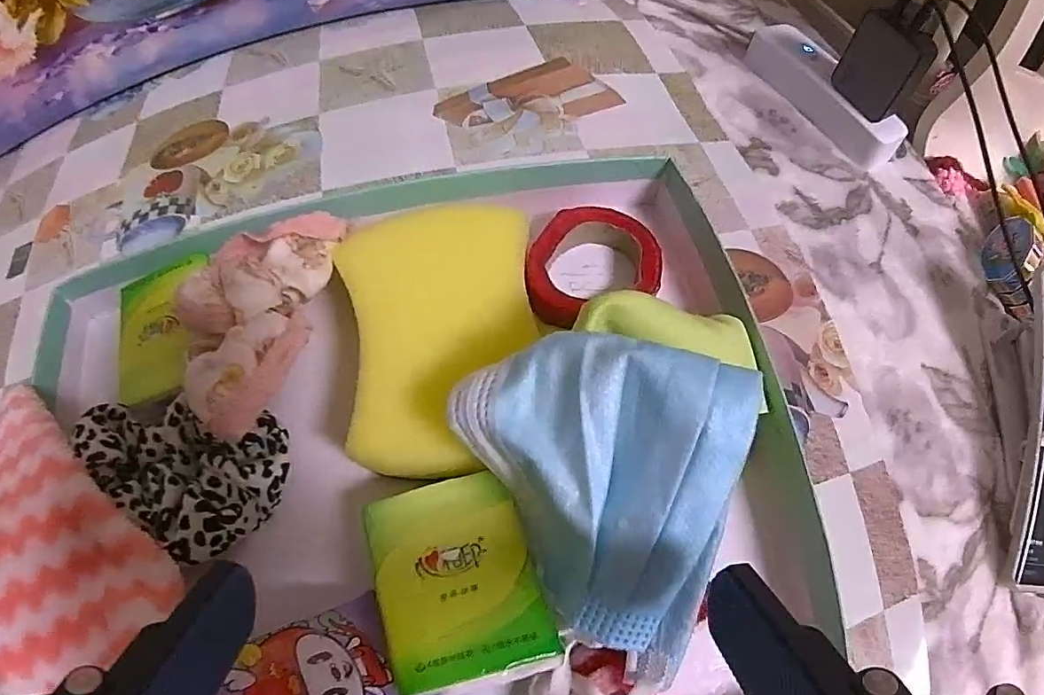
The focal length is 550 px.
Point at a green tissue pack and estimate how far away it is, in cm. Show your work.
Pixel: (464, 607)
Edges: (378, 604), (533, 567)
Size in pixels = √((533 − 378)² + (604 − 567)²) = 159 px
Physical size ≈ 4.5 cm
Distance from the camera = focal length × physical size ÷ size in pixels = 550 × 4.5 ÷ 159 = 15.6 cm
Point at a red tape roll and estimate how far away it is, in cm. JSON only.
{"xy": [592, 222], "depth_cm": 21.3}
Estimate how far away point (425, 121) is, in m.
0.258
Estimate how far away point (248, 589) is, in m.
0.098
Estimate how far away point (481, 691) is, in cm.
16.6
